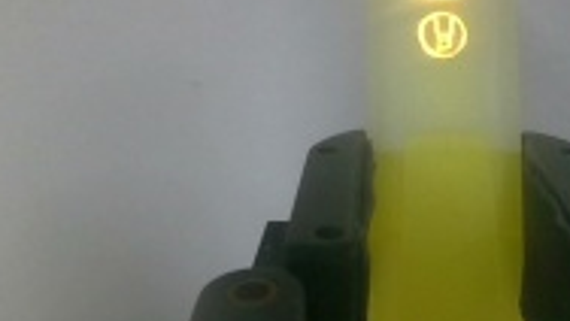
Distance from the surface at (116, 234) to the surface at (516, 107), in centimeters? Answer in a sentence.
The distance separating the surface at (516, 107) and the surface at (116, 234) is roughly 11.0 centimeters.
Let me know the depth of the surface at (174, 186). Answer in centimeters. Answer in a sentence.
From the viewpoint of this photo, the surface at (174, 186) is 16.5 centimeters away.
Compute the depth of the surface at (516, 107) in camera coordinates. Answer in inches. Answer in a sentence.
The surface at (516, 107) sits 3.3 inches from the camera.
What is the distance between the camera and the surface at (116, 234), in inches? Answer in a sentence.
The surface at (116, 234) is at a depth of 6.5 inches.
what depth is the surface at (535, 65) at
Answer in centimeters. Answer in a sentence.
Seen from the camera, the surface at (535, 65) lies at a depth of 15.1 centimeters.
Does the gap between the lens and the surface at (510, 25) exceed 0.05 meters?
Yes
